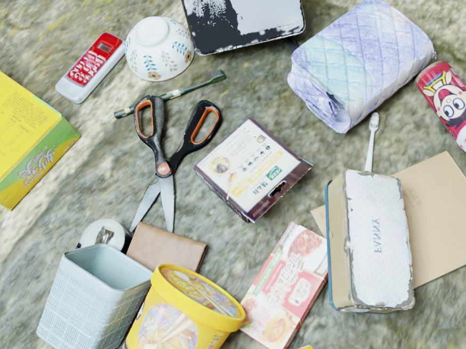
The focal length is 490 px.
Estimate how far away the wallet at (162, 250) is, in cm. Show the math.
Endpoints: (130, 241), (200, 265)
True size: about 9.8 cm
Size in pixels = sqrt((200 - 130)^2 + (265 - 241)^2) = 74 px
Distance from the camera = focal length * true size / size in pixels = 490 * 9.8 / 74 = 64.9 cm
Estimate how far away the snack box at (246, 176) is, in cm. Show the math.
Endpoints: (222, 200), (281, 141)
True size: about 11.6 cm
Size in pixels = sqrt((281 - 222)^2 + (200 - 141)^2) = 83 px
Distance from the camera = focal length * true size / size in pixels = 490 * 11.6 / 83 = 68.5 cm
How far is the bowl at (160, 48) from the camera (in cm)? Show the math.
Endpoints: (125, 49), (194, 49)
True size: about 11.1 cm
Size in pixels = 194 - 125 = 69 px
Distance from the camera = focal length * true size / size in pixels = 490 * 11.1 / 69 = 78.8 cm
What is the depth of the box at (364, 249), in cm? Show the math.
Endpoints: (365, 171), (372, 311)
True size: about 17.1 cm
Size in pixels = sqrt((372 - 365)^2 + (311 - 171)^2) = 140 px
Distance from the camera = focal length * true size / size in pixels = 490 * 17.1 / 140 = 59.9 cm
